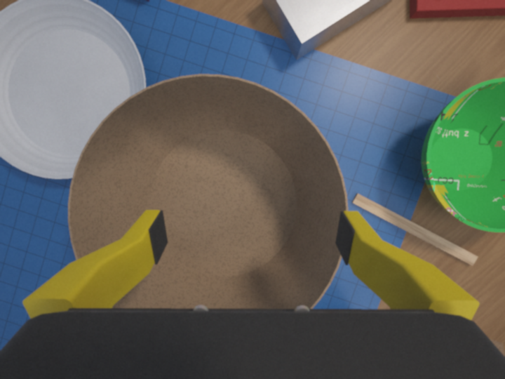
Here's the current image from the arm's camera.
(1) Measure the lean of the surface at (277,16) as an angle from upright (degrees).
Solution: 0
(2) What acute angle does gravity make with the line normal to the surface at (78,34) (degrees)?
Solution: 1
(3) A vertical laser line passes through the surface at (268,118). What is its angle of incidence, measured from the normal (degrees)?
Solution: 74
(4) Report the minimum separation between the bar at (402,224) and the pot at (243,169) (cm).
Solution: 5.0
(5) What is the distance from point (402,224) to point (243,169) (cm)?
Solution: 17.3
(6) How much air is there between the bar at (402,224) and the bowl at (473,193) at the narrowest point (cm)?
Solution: 3.3
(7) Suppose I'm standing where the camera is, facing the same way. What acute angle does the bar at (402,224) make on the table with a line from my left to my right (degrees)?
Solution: 28
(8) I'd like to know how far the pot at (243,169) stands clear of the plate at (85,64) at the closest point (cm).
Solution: 1.9
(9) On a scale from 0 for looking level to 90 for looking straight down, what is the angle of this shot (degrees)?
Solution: 87
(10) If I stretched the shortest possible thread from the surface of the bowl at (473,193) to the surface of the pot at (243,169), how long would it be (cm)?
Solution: 8.4
